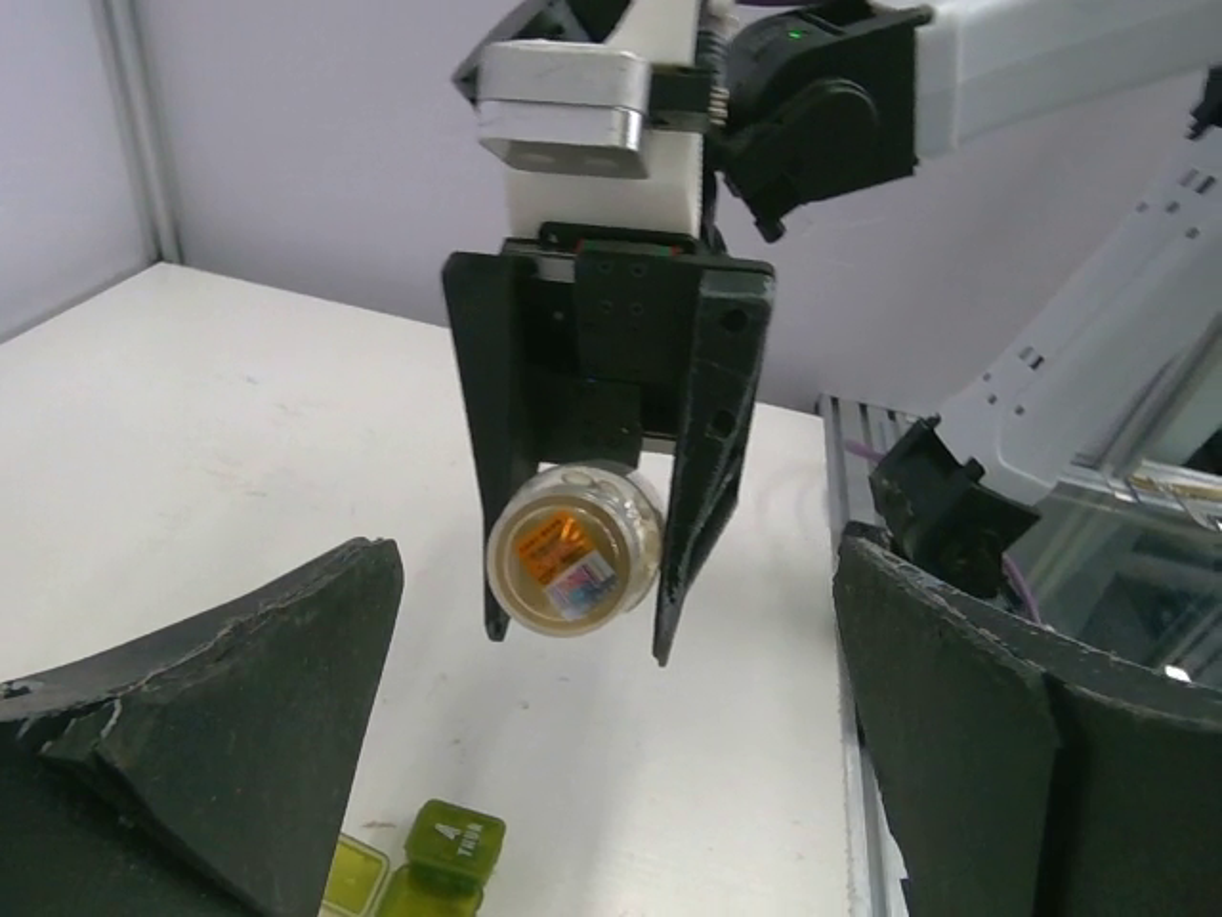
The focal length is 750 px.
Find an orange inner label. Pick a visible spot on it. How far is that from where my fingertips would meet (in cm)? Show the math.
Where the fingertips would meet: pixel (612, 556), depth ~ 14.9 cm
Orange inner label: pixel (548, 549), depth ~ 19.4 cm
Forward = object depth - fingertip depth = 19.4 - 14.9 = 4.5 cm
Right of the fingertips ~ -1.6 cm
Down from the fingertips ~ 0.3 cm
Straight-line distance = sqrt(forward**2 + right**2 + down**2) = sqrt(4.5**2 + (-1.6)**2 + 0.3**2) = 4.8 cm
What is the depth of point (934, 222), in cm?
65.5
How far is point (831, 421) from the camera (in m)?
0.731
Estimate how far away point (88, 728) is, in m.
0.065
